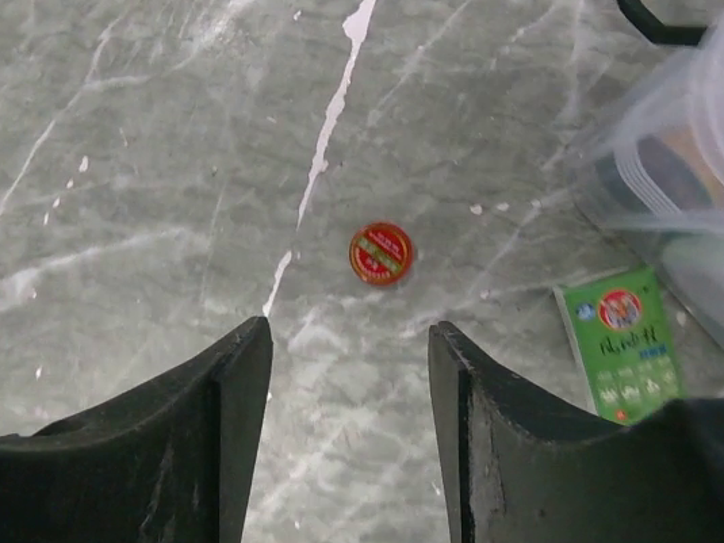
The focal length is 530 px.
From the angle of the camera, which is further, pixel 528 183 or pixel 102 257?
pixel 102 257

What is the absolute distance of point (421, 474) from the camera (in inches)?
8.98

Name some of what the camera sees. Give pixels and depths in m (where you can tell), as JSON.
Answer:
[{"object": "clear plastic box", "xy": [719, 146]}, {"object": "flat green packet", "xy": [625, 344], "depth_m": 0.194}, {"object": "small round red tin", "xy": [380, 253], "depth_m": 0.217}]

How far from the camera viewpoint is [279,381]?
23.3 cm

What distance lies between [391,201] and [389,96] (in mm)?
43

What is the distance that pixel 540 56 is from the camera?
212mm

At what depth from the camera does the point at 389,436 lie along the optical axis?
22.9 centimetres

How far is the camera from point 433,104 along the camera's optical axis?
21.8cm

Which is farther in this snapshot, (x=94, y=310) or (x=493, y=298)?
(x=94, y=310)

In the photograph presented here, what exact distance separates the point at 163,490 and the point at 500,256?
173 millimetres

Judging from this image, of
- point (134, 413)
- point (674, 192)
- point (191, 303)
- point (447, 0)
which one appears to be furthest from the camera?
point (191, 303)

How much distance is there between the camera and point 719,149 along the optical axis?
0.095 metres

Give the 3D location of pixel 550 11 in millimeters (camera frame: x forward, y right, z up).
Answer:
(210, 76, 105)

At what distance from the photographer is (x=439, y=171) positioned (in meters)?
0.219

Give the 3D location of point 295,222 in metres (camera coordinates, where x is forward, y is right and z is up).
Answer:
(0.228, -0.028, 0.021)

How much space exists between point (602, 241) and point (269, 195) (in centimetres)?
13.9

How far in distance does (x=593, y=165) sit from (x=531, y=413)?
13.4 cm

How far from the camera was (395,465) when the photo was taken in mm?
229
